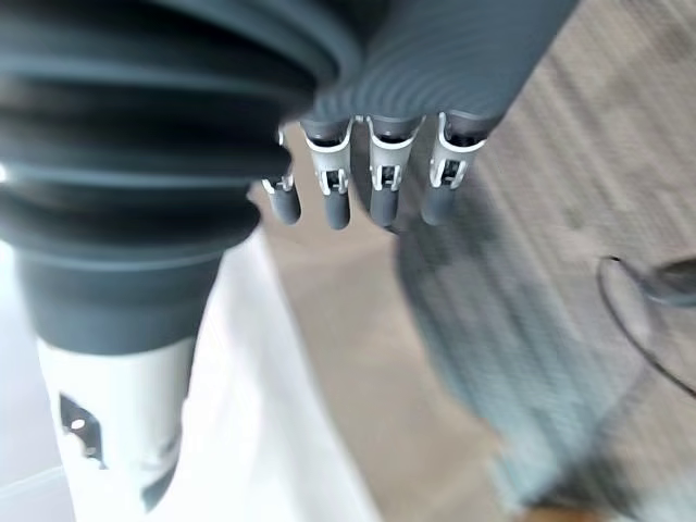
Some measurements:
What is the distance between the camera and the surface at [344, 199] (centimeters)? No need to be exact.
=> 17 centimeters
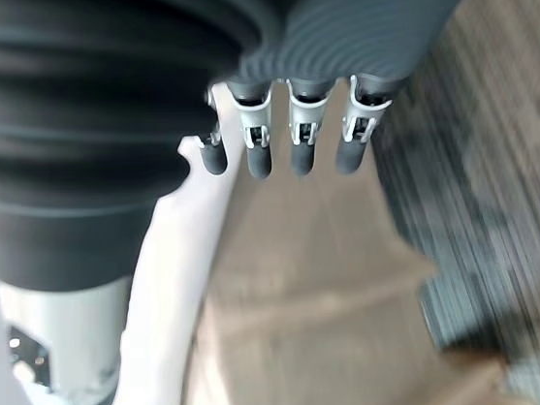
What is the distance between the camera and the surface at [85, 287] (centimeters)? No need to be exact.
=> 6 centimeters
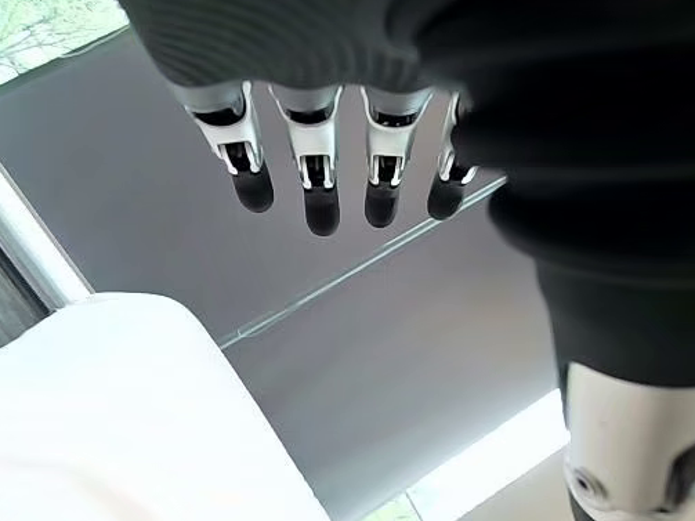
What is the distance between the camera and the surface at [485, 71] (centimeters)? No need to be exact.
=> 6 centimeters
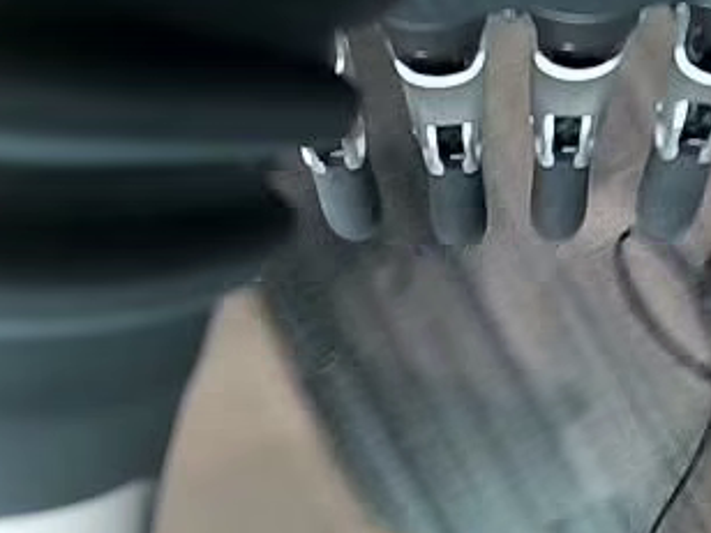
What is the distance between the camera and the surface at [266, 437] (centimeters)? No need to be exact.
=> 44 centimeters
